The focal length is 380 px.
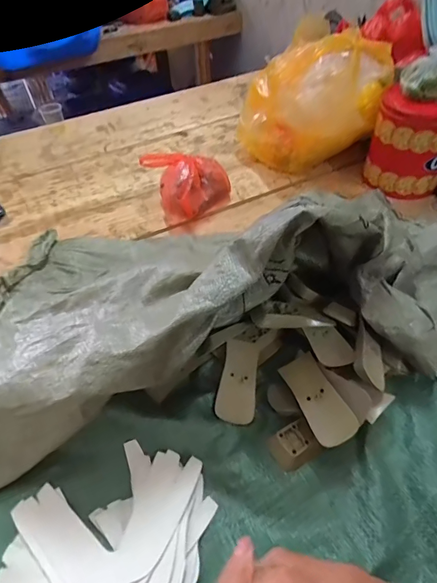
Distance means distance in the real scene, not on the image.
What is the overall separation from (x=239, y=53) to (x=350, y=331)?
1674 millimetres

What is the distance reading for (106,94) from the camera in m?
1.793

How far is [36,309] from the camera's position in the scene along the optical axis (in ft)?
1.712

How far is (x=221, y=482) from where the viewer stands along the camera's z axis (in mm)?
409

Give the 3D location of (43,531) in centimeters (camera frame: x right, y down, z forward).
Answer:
(-17.6, 24.2, 38.0)

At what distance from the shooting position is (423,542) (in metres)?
0.366

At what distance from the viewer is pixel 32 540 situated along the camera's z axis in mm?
375

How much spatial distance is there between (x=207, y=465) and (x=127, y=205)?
1.781 feet

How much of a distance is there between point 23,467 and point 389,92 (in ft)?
2.705

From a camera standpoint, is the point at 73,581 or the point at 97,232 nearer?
the point at 73,581

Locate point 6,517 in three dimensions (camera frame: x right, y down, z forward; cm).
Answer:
(-22.0, 23.5, 39.2)

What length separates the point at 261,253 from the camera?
1.190ft

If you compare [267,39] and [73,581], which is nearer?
[73,581]

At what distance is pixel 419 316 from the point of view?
1.534ft

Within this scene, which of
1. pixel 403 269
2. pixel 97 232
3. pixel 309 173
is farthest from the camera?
pixel 309 173

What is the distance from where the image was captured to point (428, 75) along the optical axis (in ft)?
2.058

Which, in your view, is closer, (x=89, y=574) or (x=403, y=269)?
(x=89, y=574)

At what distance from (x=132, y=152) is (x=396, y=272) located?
0.680 meters

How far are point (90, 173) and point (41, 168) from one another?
13.1cm

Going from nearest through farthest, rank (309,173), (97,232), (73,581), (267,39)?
(73,581) < (97,232) < (309,173) < (267,39)

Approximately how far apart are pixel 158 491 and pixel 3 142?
0.967 metres

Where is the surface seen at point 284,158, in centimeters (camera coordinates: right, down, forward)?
(14.3, -28.9, 82.0)

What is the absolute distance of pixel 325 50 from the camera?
64.1cm
